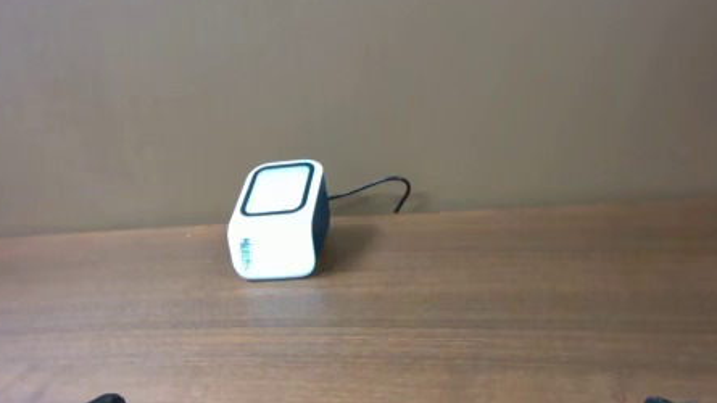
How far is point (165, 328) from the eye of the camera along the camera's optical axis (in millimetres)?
484

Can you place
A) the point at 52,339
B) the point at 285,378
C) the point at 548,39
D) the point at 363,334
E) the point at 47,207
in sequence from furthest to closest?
the point at 47,207 → the point at 548,39 → the point at 52,339 → the point at 363,334 → the point at 285,378

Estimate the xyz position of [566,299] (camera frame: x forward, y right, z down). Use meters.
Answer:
(0.422, 0.173, 0.081)

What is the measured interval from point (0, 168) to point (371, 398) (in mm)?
685

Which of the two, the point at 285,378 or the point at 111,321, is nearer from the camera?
the point at 285,378

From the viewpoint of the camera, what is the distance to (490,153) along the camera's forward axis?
1.993 ft

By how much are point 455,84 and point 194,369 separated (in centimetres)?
39.5

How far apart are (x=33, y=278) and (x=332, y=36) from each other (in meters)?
0.46

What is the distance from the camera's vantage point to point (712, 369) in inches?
12.68

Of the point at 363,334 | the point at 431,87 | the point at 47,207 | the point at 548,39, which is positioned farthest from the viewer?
the point at 47,207

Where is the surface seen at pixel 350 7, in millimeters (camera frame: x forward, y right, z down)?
(578, -8, -210)

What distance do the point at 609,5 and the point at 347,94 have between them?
0.956 feet

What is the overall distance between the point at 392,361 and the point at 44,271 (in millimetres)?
489

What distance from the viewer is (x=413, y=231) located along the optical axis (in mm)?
586

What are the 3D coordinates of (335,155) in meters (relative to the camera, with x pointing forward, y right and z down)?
(0.650, -0.027, -0.056)

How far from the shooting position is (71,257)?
68.0 cm

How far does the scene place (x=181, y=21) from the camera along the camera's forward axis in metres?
0.62

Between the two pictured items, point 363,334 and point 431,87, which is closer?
point 363,334

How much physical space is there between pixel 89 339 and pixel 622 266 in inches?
19.34

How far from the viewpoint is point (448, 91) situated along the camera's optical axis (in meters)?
0.59

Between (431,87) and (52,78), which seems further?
(52,78)

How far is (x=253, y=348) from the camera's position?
43.1cm

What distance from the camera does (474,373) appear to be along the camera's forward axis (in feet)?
1.18
